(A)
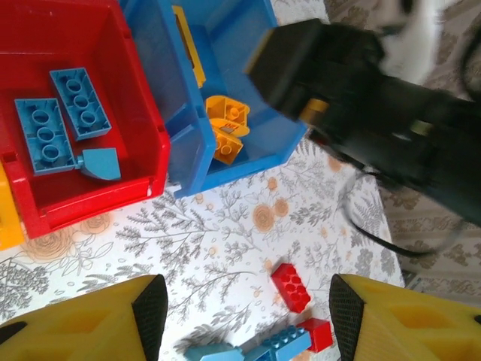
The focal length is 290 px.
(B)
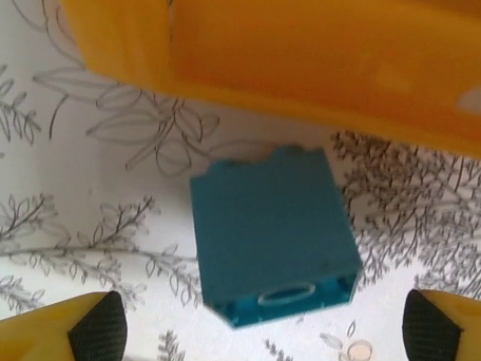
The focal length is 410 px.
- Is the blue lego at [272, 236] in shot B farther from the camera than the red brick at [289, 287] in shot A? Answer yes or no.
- No
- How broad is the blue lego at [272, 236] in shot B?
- 31 mm
